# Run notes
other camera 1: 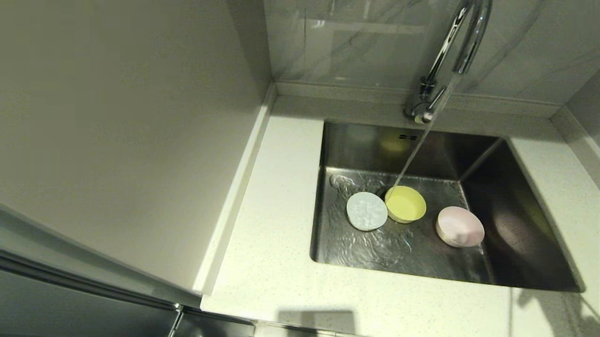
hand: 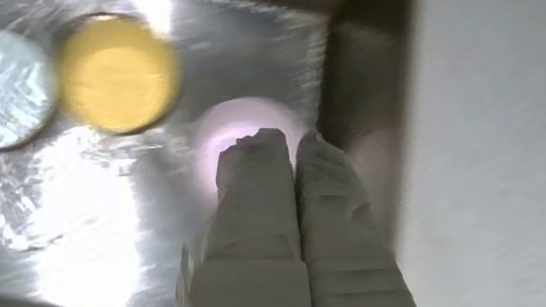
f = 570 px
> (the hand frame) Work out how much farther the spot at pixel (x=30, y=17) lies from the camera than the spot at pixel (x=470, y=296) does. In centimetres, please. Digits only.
19.4
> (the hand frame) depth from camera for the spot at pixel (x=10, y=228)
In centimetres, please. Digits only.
55.2
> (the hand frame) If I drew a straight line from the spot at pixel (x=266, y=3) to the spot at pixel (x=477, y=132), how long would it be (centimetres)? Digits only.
31.1
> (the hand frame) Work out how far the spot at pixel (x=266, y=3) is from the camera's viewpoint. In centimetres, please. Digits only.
66.7
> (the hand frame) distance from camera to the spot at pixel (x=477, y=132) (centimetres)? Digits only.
46.0
